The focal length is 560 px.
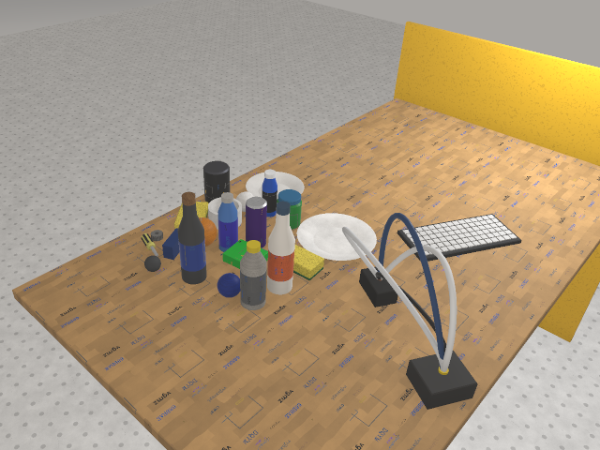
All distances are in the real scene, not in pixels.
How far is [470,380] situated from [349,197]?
2.381ft

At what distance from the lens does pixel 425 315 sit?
3.585ft

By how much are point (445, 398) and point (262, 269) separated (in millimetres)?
444

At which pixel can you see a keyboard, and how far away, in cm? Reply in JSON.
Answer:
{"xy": [462, 236], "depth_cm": 150.5}

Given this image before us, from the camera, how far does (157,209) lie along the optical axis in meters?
2.862

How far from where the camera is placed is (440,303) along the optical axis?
51.62 inches

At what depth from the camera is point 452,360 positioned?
1.109 meters

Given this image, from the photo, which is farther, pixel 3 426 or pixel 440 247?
pixel 3 426

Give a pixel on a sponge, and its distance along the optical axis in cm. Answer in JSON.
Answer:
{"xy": [307, 263], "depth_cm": 134.7}

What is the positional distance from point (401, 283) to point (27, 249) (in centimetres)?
191.5

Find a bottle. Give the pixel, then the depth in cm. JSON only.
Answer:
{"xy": [227, 222], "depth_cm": 136.4}

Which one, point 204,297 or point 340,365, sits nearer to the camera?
point 340,365

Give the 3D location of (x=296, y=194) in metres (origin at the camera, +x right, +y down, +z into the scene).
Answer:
(-0.009, -0.081, 1.487)

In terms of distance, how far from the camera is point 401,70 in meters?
2.243

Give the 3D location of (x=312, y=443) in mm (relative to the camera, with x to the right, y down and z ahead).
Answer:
(22, 388, 990)

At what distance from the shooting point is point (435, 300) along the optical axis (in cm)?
104.7

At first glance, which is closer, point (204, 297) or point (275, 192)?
point (204, 297)

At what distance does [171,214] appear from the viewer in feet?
5.068

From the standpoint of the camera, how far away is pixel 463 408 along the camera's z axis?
1.075 m
